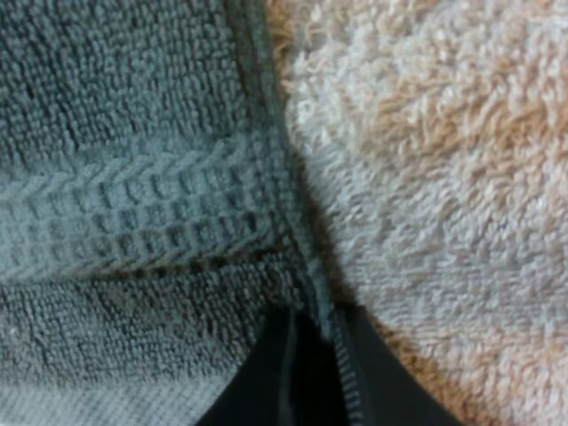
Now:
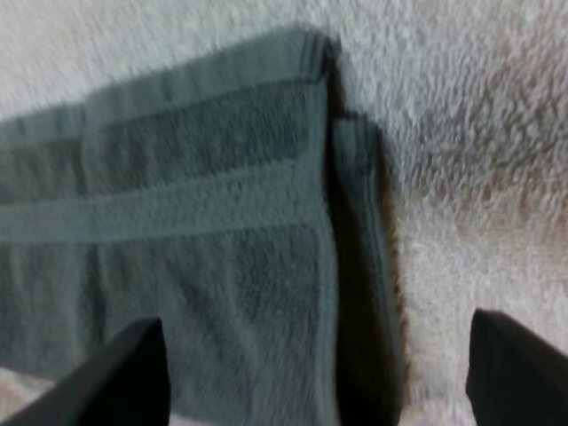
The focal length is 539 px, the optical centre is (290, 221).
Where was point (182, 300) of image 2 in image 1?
out of view
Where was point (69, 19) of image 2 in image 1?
out of view
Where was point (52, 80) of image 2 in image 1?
out of view
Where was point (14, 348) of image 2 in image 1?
out of view
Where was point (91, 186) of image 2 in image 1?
out of view
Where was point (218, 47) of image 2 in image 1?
out of view
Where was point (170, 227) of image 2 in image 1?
out of view
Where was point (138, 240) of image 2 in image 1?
out of view
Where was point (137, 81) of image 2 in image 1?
out of view
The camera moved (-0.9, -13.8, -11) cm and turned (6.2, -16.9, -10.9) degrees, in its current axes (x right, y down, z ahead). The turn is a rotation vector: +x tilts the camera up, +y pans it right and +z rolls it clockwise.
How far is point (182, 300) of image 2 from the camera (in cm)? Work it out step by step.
In image 1: out of view, so can't triangulate
Depth by eye ≈ 27.6 cm
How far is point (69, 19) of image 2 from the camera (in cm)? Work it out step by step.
In image 1: out of view, so can't triangulate
Depth by eye ≈ 28.4 cm
